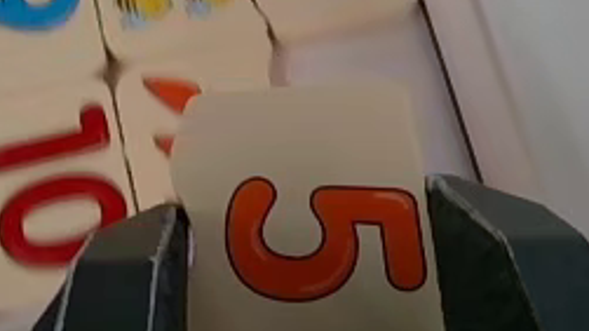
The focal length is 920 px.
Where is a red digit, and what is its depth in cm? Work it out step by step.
Pixel: (275, 275)
Opposite edges: (321, 297), (331, 187)
Span in pixels = √((331 - 321)² + (297 - 187)²) = 110 px
Actual span ≈ 1.2 cm
Distance = focal length × actual span / span in pixels = 920 × 1.2 / 110 = 10.0 cm
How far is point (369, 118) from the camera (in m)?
0.10
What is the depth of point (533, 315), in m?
0.07
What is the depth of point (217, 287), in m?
0.10
